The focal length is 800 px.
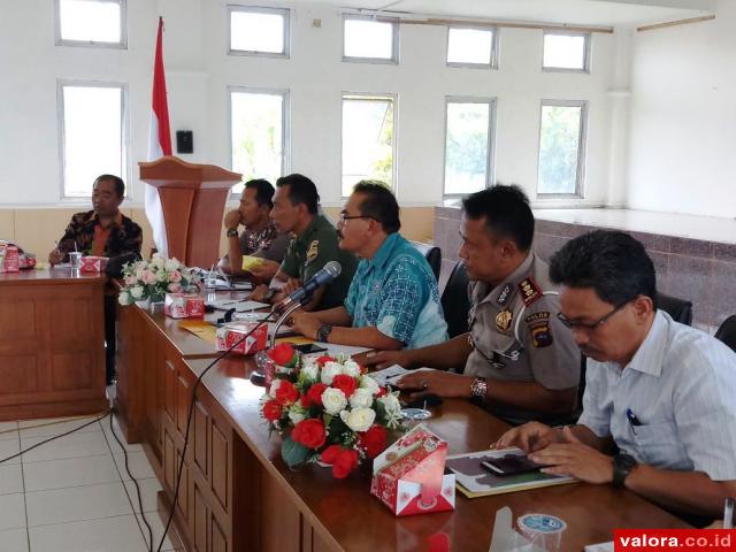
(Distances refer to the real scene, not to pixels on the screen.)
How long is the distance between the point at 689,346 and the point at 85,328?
3459 millimetres

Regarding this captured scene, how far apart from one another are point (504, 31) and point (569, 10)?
0.81 metres

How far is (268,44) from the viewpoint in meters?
8.08

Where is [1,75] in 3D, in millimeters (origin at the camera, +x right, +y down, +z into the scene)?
(-3223, -1766, 7043)

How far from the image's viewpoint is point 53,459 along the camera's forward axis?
3.65 m

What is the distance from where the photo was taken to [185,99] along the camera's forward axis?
7520 millimetres

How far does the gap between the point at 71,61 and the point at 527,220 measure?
6.18 meters

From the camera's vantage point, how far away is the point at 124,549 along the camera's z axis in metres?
2.79

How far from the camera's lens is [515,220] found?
2266 millimetres

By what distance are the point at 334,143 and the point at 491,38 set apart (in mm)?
2282

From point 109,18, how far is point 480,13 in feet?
12.5

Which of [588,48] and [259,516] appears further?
[588,48]

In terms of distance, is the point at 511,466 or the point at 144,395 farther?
the point at 144,395

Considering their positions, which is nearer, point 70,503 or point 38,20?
point 70,503

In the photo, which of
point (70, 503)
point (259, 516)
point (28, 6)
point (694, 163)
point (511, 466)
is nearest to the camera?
point (511, 466)

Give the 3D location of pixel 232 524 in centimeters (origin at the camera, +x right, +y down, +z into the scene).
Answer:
(-34, 63, 204)

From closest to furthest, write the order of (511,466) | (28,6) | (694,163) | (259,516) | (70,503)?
(511,466), (259,516), (70,503), (28,6), (694,163)

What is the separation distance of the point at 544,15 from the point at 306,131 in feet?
9.68

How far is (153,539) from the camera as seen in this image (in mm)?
2861

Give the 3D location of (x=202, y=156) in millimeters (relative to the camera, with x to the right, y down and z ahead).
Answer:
(-1589, -1146, 7707)

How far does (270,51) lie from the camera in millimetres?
8086

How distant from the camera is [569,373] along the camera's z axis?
2180 millimetres

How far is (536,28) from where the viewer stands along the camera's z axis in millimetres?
9156
